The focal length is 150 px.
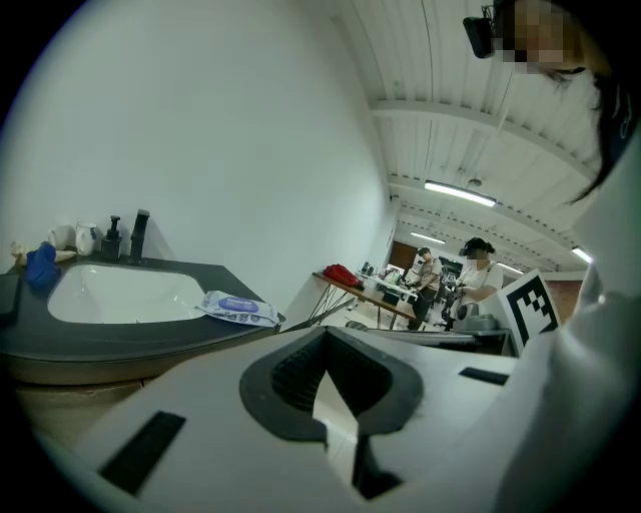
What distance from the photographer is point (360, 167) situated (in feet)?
5.738

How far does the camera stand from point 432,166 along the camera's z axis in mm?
2313

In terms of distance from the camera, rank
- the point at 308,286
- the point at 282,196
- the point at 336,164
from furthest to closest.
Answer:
1. the point at 308,286
2. the point at 336,164
3. the point at 282,196

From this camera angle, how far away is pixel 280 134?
0.711 m

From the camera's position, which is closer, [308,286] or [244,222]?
[244,222]

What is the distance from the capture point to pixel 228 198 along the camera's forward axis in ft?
2.042

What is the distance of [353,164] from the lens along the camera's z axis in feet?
5.150

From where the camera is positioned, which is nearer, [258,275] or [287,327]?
[258,275]

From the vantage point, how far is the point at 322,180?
1187 mm

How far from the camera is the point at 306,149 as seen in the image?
36.48 inches

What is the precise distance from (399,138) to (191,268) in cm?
309.7

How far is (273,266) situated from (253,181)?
1.842 feet

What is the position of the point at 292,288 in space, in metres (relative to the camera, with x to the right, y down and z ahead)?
(-0.254, 0.289, 1.312)

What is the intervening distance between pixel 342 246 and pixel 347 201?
59.1 cm

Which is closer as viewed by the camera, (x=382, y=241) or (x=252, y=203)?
(x=252, y=203)

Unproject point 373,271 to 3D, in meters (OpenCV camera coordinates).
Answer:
(1.113, 0.334, 3.158)

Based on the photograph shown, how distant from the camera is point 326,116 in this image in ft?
3.101

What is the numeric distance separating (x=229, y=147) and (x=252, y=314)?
0.687 meters

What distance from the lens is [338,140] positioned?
46.54 inches

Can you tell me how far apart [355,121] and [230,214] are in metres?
1.640

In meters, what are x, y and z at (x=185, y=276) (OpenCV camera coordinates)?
(-0.507, 0.077, 0.450)

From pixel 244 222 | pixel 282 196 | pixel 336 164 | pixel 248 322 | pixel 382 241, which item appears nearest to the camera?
pixel 248 322

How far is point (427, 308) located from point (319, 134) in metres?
3.320
